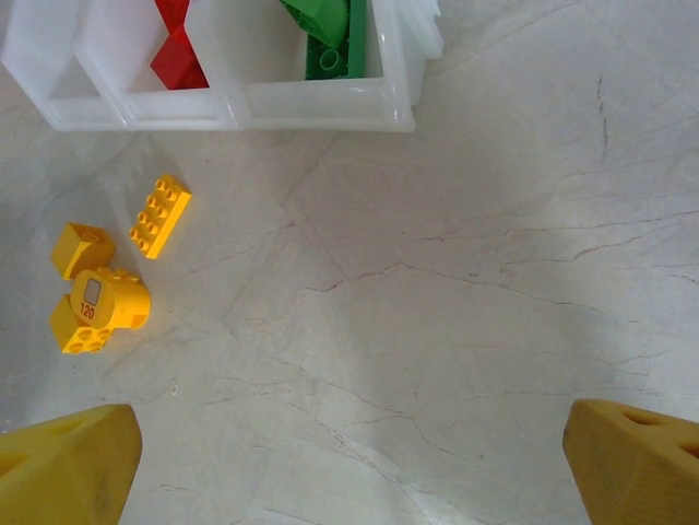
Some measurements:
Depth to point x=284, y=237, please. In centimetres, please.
Looks like 29.2 centimetres.
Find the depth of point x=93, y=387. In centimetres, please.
Looks like 37.7 centimetres.
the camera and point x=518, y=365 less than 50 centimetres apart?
yes
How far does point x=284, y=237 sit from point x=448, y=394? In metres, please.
I get 0.145 metres.
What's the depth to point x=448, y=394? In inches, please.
Roughly 9.0 inches.
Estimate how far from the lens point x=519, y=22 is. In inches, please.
About 9.1 inches from the camera.
